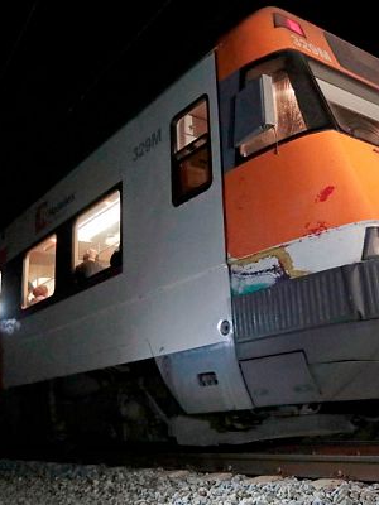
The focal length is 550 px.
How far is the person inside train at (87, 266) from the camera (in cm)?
562.5
